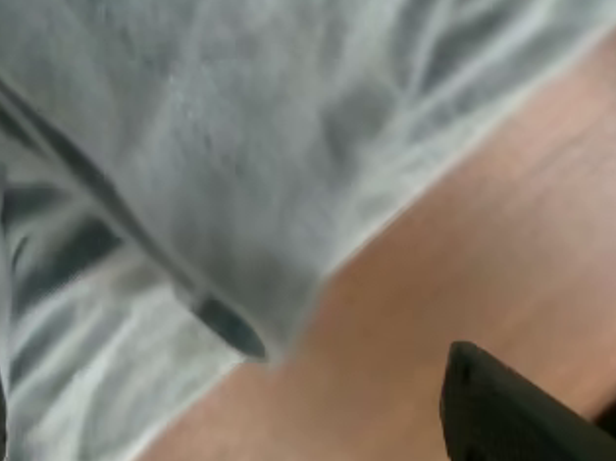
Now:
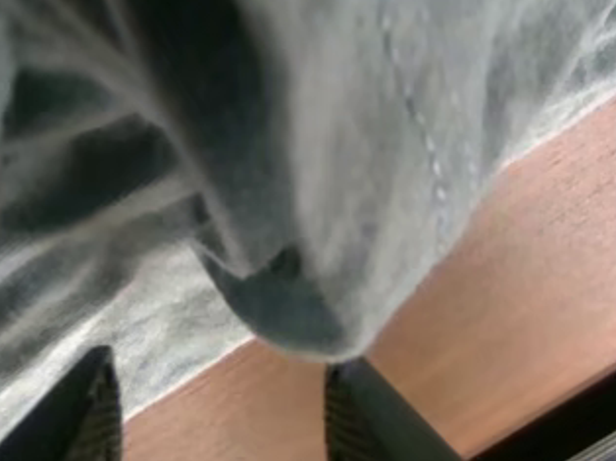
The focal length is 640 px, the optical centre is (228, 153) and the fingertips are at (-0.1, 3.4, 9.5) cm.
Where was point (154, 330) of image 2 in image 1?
[160, 357]
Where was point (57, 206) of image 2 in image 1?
[70, 268]
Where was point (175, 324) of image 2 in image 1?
[176, 351]
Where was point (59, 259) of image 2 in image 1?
[74, 308]
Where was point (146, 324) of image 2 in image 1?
[152, 353]
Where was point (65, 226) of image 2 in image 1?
[78, 282]
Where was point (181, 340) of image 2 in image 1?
[184, 364]
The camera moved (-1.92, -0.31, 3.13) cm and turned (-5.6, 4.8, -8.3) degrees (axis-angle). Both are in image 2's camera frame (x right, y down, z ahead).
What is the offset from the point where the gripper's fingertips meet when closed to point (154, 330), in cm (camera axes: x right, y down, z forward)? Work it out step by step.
Match in image 1: (160, 357)
Lens distortion: small
Without the rotation = (160, 357) rotated by (5.6, -4.8, 8.3) degrees = (84, 277)
Shift in x = 84 − 154 = -70 px
Pixels from centre = 84 − 228 = -144 px
Depth = (focal length × move right − pixels from centre × move ahead) ÷ shift = (640 × (-1.92) − (-144) × 3.13) ÷ (-70) = (-1228.8 − (-450.72)) ÷ (-70) = -778.08 ÷ (-70) = 11.1 cm
Right of the camera = (x − centre x) × depth ÷ focal length = (154 − 228) × 11.1 ÷ 640 = -1.3 cm
Down from the camera = (y − centre y) × depth ÷ focal length = (330 − 153) × 11.1 ÷ 640 = 3.1 cm
From the fingertips = (right, down, depth) − fingertips = (-1.3, 3.1, 11.1) − (-0.1, 3.4, 9.5) = (-1.2, -0.3, 1.6) cm
Between the fingers? no
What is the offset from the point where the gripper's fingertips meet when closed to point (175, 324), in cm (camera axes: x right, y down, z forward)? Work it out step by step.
Match in image 1: (176, 351)
Lens distortion: small
Without the rotation = (176, 351) rotated by (5.6, -4.8, 8.3) degrees = (100, 273)
Shift in x = 100 − 175 = -75 px
Pixels from centre = 100 − 228 = -128 px
Depth = (focal length × move right − pixels from centre × move ahead) ÷ shift = (640 × (-1.92) − (-128) × 3.13) ÷ (-75) = (-1228.8 − (-400.64)) ÷ (-75) = -828.16 ÷ (-75) = 11.0 cm
Right of the camera = (x − centre x) × depth ÷ focal length = (175 − 228) × 11.0 ÷ 640 = -0.9 cm
Down from the camera = (y − centre y) × depth ÷ focal length = (324 − 153) × 11.0 ÷ 640 = 2.9 cm
From the fingertips = (right, down, depth) − fingertips = (-0.9, 2.9, 11.0) − (-0.1, 3.4, 9.5) = (-0.8, -0.5, 1.5) cm
Between the fingers? no
